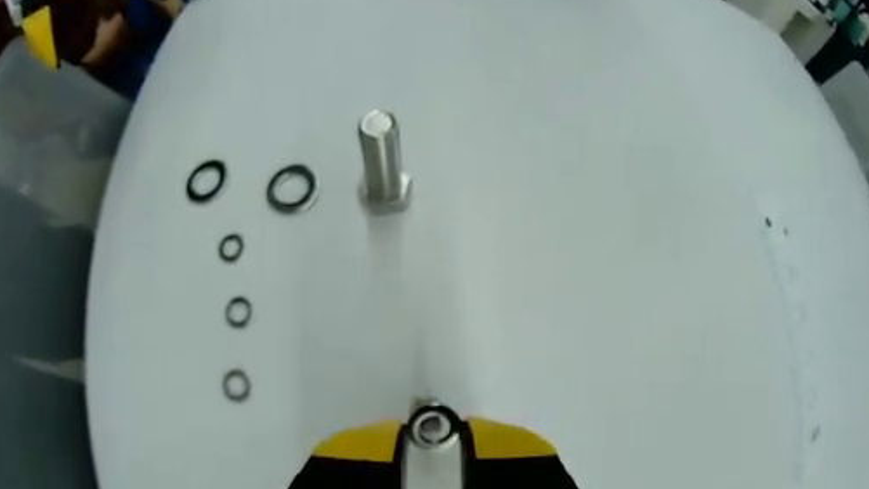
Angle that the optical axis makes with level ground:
68 degrees
